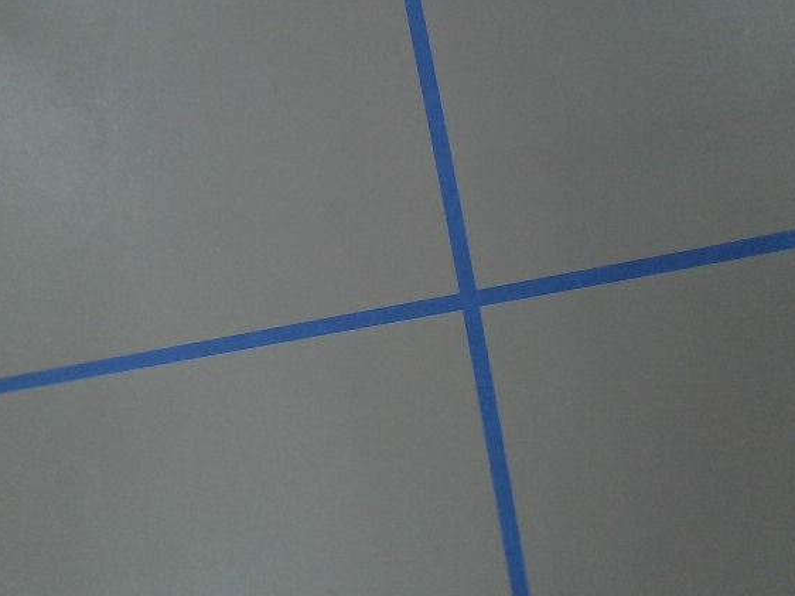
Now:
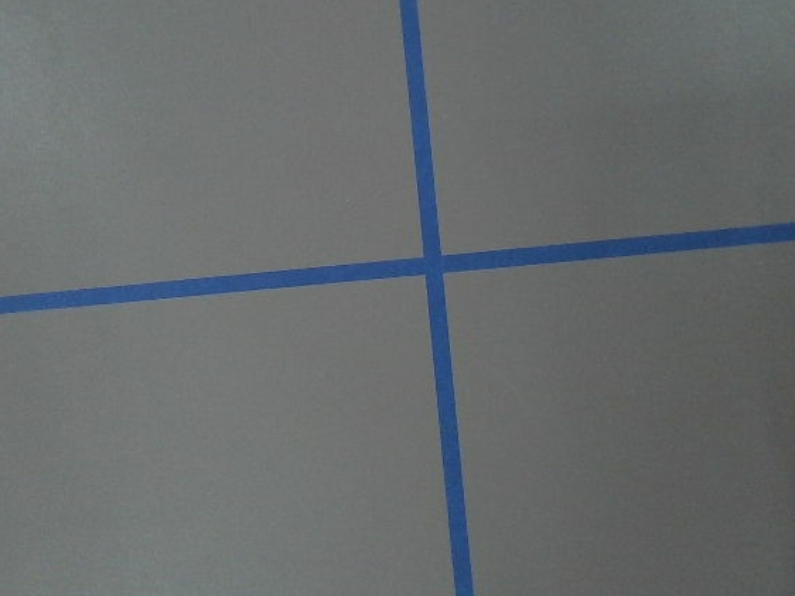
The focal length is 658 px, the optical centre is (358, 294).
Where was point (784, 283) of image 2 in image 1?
out of view
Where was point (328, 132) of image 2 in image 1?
[356, 181]
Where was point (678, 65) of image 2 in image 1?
[694, 79]
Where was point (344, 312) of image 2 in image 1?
[387, 352]
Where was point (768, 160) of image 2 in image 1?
out of view
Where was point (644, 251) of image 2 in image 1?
[678, 266]
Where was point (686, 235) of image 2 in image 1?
[720, 247]
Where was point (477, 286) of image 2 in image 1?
[514, 316]
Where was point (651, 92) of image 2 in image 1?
[670, 109]
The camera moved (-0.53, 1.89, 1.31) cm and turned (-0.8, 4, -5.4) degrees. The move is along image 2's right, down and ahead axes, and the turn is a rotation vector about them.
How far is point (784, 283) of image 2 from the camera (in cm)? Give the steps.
In image 1: out of view, so can't triangulate
Depth by eye ≈ 36.1 cm
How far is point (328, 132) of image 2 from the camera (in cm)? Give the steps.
In image 1: (356, 181)
Lens distortion: small
With the camera's turn undone = (356, 181) rotated by (0.8, -4, 5.4) degrees = (321, 169)
Disparity in y = 169 - 132 = 37 px
Pixels from centre = 169 - 294 = -125 px
Depth = (focal length × move down - pixels from centre × move ahead) / disparity = (658 × 1.89 - (-125) × 1.31) / 37 = (1243.62 - (-163.75)) / 37 = 1407.37 / 37 = 38.0 cm
